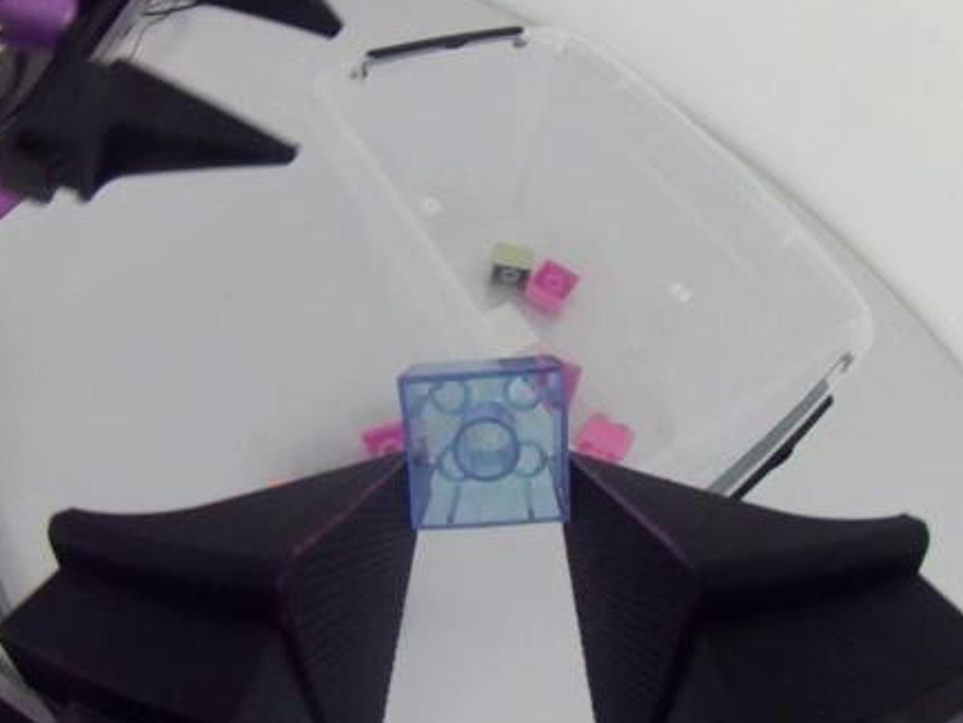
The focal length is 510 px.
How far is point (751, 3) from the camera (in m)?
0.432
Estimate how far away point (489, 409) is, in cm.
9.5
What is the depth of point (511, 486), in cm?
9.4
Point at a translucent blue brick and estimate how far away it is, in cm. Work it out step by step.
Location: (484, 406)
Edges: (410, 448), (567, 437)
Size in pixels = √((567 − 410)² + (448 − 437)²) = 157 px
Actual size ≈ 3.0 cm
Distance from the camera = focal length × actual size ÷ size in pixels = 510 × 3.0 ÷ 157 = 9.7 cm
